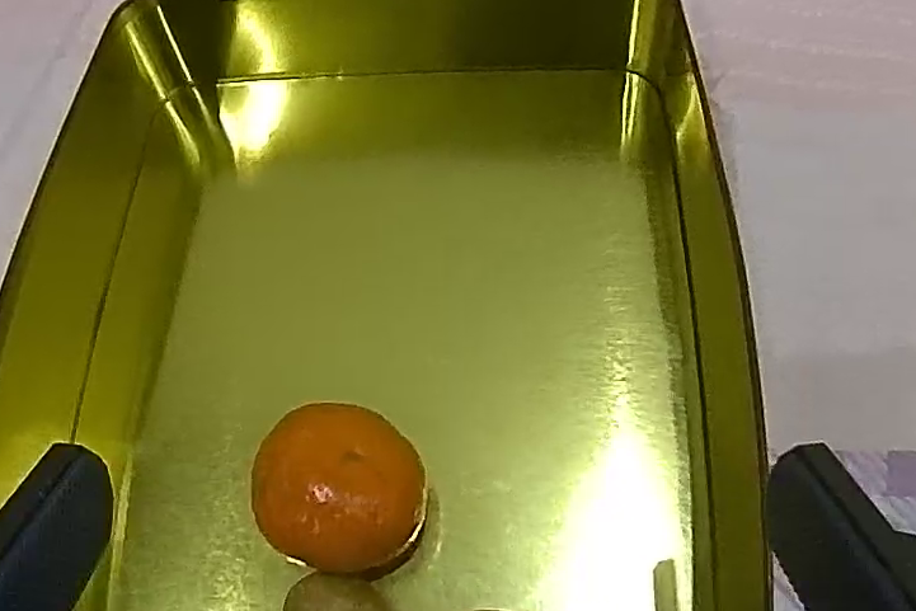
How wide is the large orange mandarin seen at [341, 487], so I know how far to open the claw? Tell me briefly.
The estimated width of the large orange mandarin seen at [341, 487] is 3.9 cm.
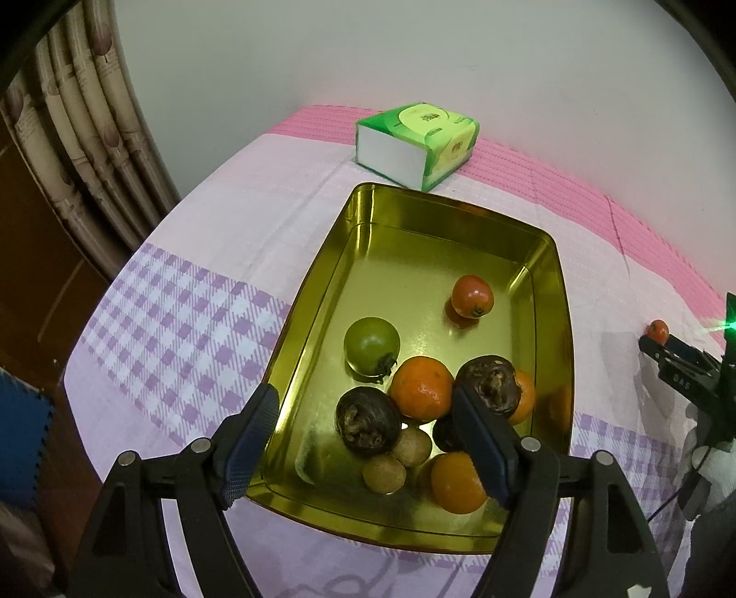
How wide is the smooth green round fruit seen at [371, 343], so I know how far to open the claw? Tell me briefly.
The estimated width of the smooth green round fruit seen at [371, 343] is 3.4 cm.
